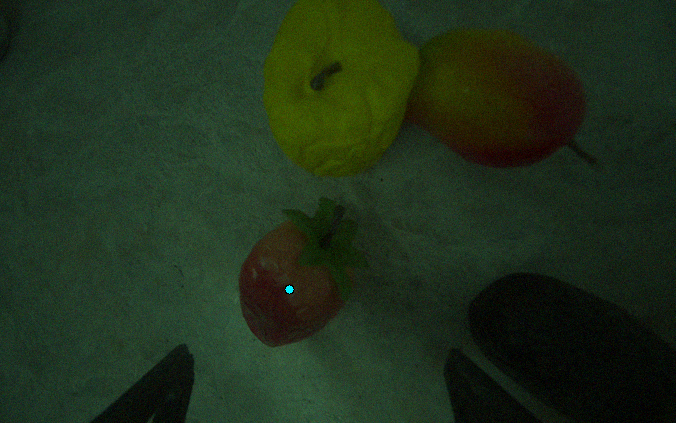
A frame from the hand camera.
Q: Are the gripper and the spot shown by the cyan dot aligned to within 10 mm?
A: No.
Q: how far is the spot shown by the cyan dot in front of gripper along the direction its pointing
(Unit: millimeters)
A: 19 mm.
